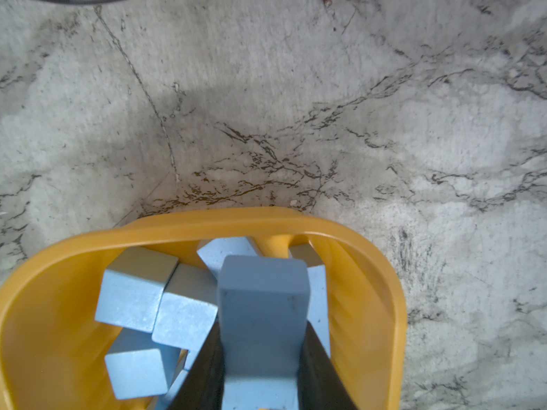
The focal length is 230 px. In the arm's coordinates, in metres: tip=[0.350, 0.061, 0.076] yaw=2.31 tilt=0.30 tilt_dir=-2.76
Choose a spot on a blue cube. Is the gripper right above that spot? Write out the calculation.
Blue cube: at (320, 321)
Spot straight below the gripper: (263, 336)
Gap right in the image ≈ 0.038 m
Gap up in the image ≈ -0.022 m (measured in the arm's xy plane; from this camera angle, the point appears above the landing spot)
Image right, in the arm's axes = (cos(yaw), sin(yaw)) = (cos(2.31), sin(2.31)) = (-0.674, 0.739)
Image up, in the arm's axes = (-sin(yaw), cos(yaw)) = (-0.739, -0.674)
Move = gap right × image right + gap up × image up = 0.038 × (-0.674, 0.739) + (-0.022) × (-0.739, -0.674) = (-0.009, 0.043) m
Goal = tip + move = (0.350, 0.061) + (-0.009, 0.043) = (0.341, 0.104) m
Distance to move = √((-0.009)² + 0.043²) = 0.044 m
Lined up (within 0.02 m)? 0.044 ≥ 0.02, so no
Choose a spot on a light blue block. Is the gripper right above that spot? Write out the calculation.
Light blue block: at (136, 276)
Spot straight below the gripper: (263, 336)
Gap right in the image ≈ -0.062 m
Gap up in the image ≈ 0.011 m
Image right, in the arm's axes = (cos(yaw), sin(yaw)) = (cos(2.31), sin(2.31)) = (-0.674, 0.739)
Image up, in the arm's axes = (-sin(yaw), cos(yaw)) = (-0.739, -0.674)
Move = gap right × image right + gap up × image up = -0.062 × (-0.674, 0.739) + 0.011 × (-0.739, -0.674) = (0.034, -0.053) m
Goal = tip + move = (0.350, 0.061) + (0.034, -0.053) = (0.384, 0.008) m
Distance to move = √(0.034² + (-0.053)²) = 0.063 m
Lined up (within 0.02 m)? 0.063 ≥ 0.02, so no
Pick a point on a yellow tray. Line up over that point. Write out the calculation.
Yellow tray: at (45, 343)
Spot straight below the gripper: (263, 336)
Gap right in the image ≈ -0.094 m
Gap up in the image ≈ -0.009 m
Image right, in the arm's axes = (cos(yaw), sin(yaw)) = (cos(2.31), sin(2.31)) = (-0.674, 0.739)
Image up, in the arm's axes = (-sin(yaw), cos(yaw)) = (-0.739, -0.674)
Move = gap right × image right + gap up × image up = -0.094 × (-0.674, 0.739) + (-0.009) × (-0.739, -0.674) = (0.070, -0.063) m
Goal = tip + move = (0.350, 0.061) + (0.070, -0.063) = (0.420, -0.002) m
Distance to move = √(0.070² + (-0.063)²) = 0.094 m
Lined up before the move (within 0.02 m)? 0.094 ≥ 0.02, so no
